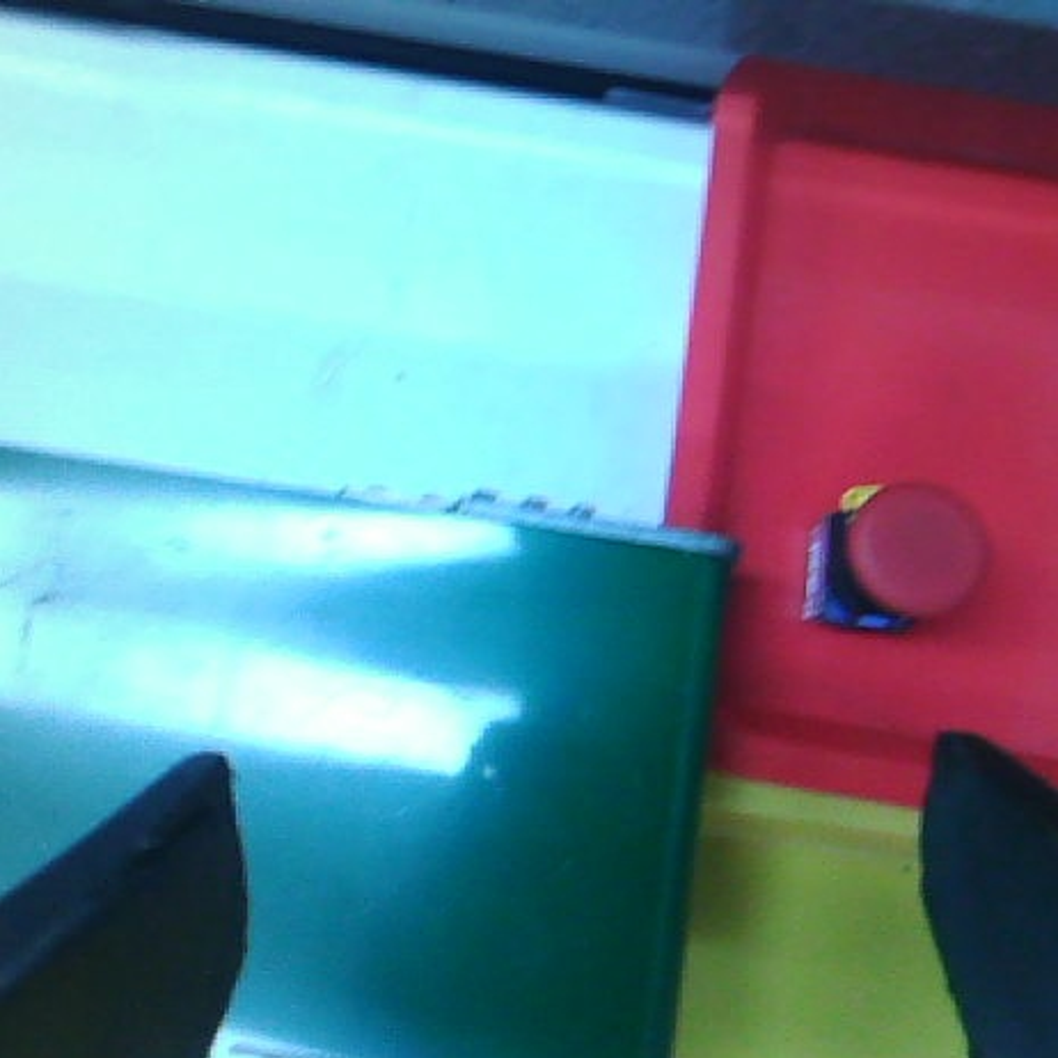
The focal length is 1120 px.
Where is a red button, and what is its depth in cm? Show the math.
Position in the image: (917, 539)
Endpoints: (848, 550), (988, 550)
Size in the image = 988 - 848 = 140 px
Actual size ~ 3.7 cm
Distance = focal length * actual size / size in the image = 1120 * 3.7 / 140 = 29.6 cm
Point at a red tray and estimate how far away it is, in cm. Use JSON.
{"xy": [1033, 310], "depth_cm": 40.3}
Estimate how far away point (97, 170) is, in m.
0.409
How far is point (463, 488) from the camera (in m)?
0.388
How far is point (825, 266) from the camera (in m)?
0.405
